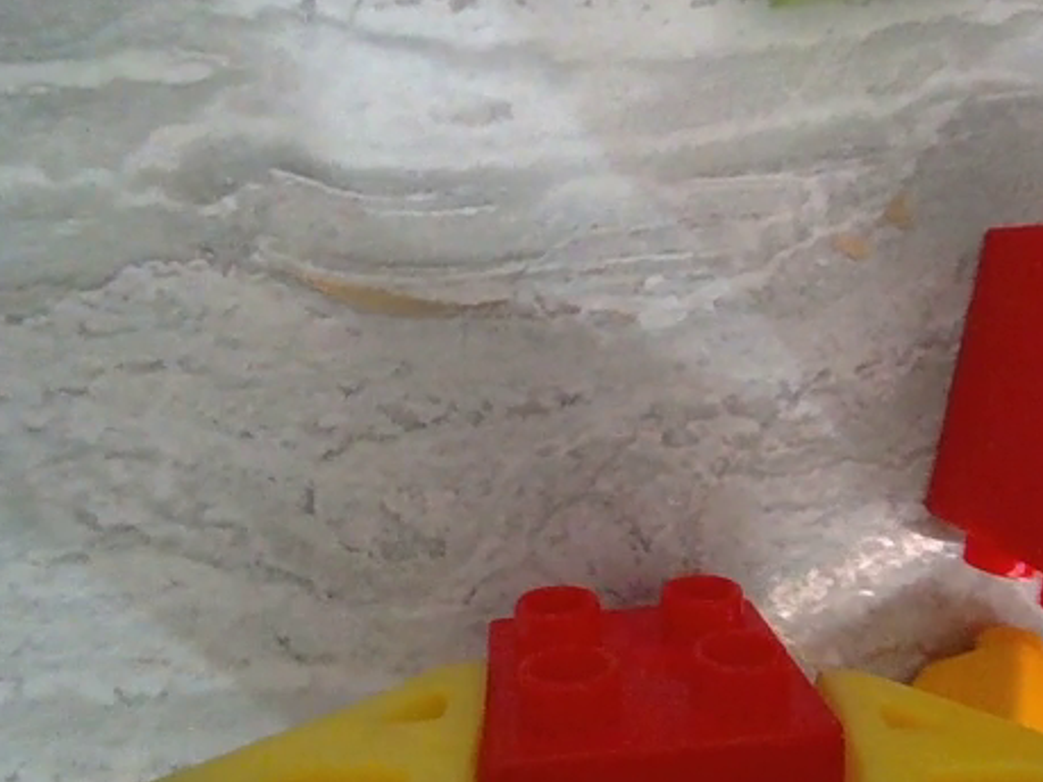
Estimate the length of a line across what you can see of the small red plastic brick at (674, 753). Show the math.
Real span ~ 3.0 cm
Endpoints: (478, 753), (844, 753)
Span in pixels = 844 - 478 = 366 px
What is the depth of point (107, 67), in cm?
9.3
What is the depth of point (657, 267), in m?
0.11
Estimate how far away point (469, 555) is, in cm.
10.8
